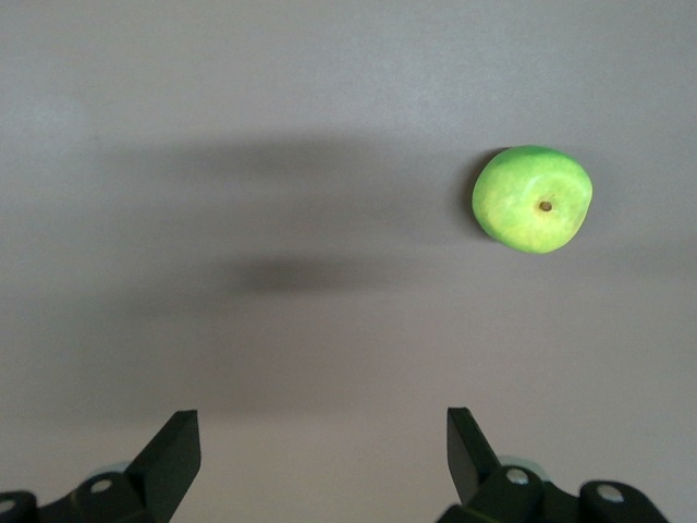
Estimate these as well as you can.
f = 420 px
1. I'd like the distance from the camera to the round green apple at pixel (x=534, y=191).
Close to 12 inches.
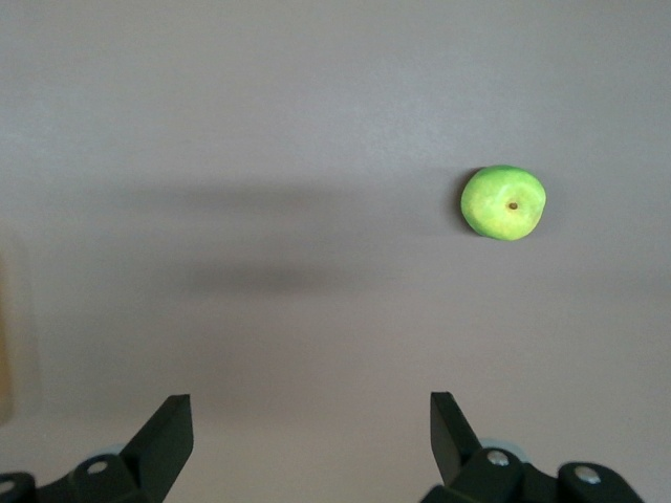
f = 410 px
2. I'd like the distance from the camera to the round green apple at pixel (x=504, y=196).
Close to 16 inches.
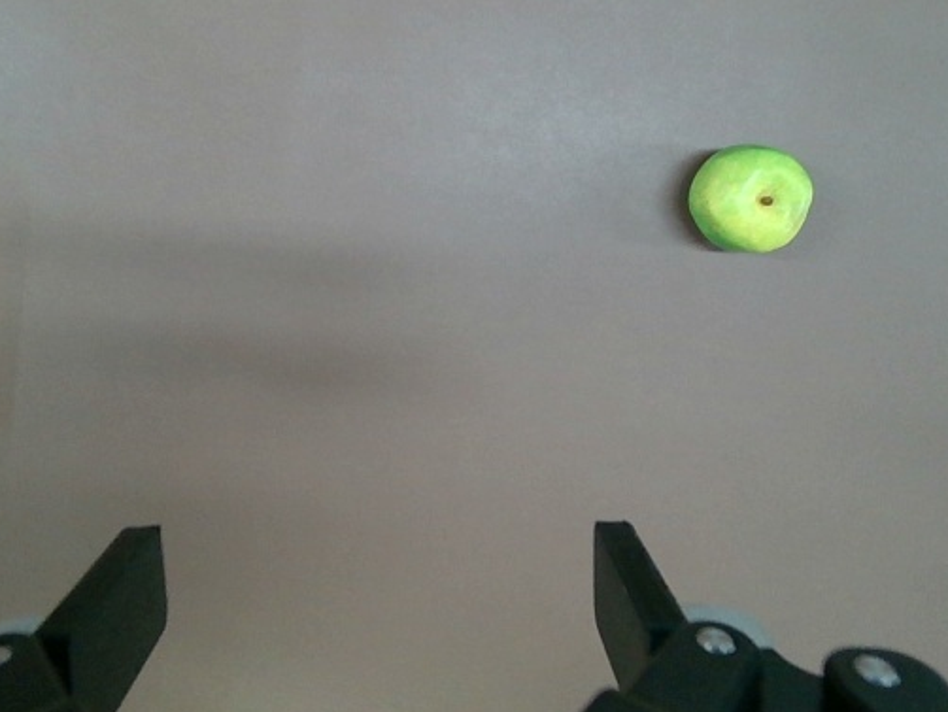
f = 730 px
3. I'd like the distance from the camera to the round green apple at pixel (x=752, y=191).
Close to 20 inches.
